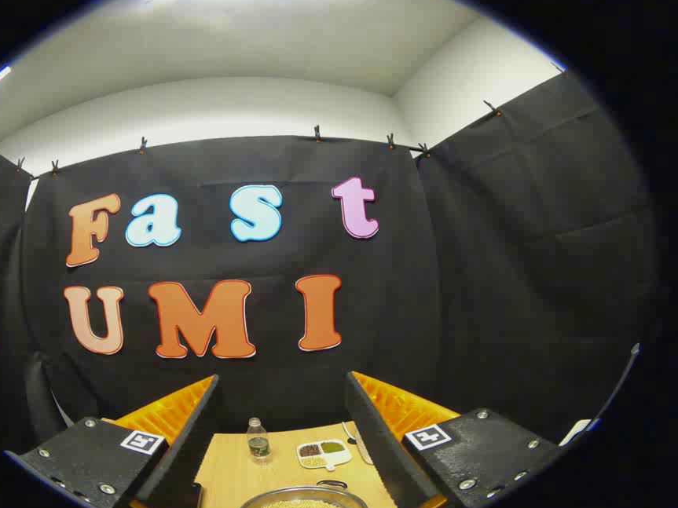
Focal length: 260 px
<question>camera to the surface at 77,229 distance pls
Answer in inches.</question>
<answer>22 in.</answer>
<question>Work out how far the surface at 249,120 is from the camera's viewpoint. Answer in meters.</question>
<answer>1.39 m.</answer>
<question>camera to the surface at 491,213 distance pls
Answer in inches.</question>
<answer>33 in.</answer>
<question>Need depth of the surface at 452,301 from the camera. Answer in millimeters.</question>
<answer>948 mm.</answer>
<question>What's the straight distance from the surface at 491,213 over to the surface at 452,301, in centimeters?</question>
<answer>43 cm.</answer>
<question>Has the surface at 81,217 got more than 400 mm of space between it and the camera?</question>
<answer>Yes.</answer>
